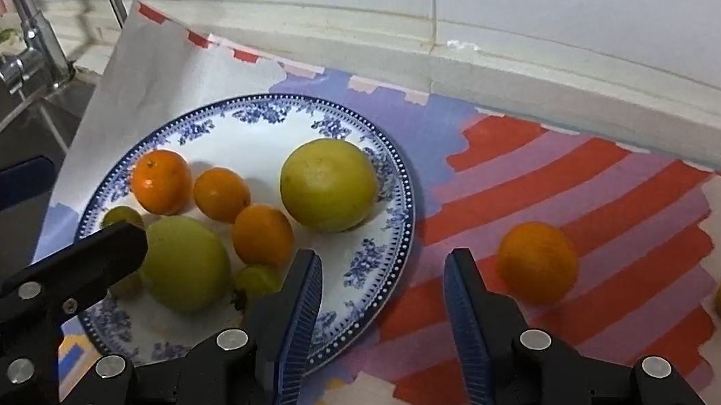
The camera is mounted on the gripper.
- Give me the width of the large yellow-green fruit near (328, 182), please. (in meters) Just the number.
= 0.049
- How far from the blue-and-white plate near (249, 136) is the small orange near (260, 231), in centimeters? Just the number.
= 10.7
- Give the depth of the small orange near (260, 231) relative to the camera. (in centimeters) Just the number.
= 19.9
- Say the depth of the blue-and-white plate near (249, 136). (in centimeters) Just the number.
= 28.7
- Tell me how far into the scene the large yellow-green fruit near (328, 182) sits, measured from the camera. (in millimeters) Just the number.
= 203
